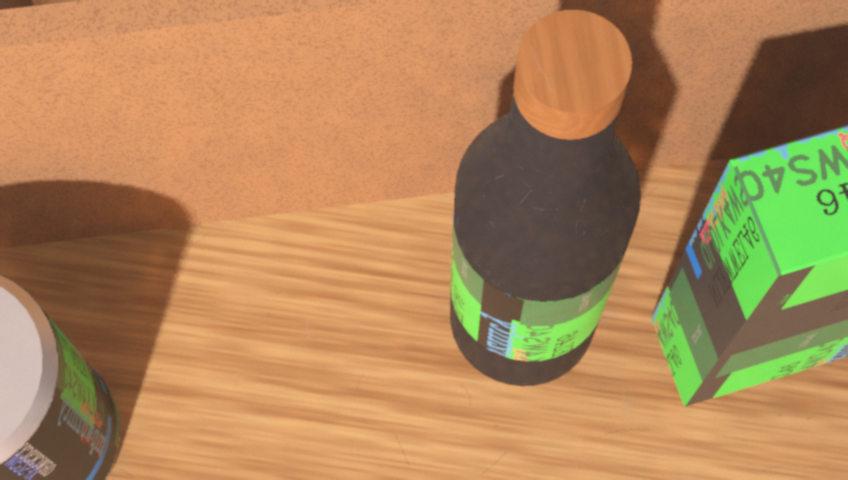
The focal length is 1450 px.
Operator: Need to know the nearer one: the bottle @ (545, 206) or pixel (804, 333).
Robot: Looks like the bottle @ (545, 206).
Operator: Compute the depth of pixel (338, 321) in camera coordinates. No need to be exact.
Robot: It's about 60 cm away.
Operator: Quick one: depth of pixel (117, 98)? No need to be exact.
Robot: It's roughly 49 cm from the lens.
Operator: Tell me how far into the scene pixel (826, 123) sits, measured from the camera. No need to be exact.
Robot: The camera is 60 cm from pixel (826, 123).
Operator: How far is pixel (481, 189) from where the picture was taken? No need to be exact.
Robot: Around 45 cm.
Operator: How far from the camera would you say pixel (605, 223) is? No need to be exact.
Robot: Roughly 44 cm.
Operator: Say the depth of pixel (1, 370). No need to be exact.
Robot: 48 cm from the camera.
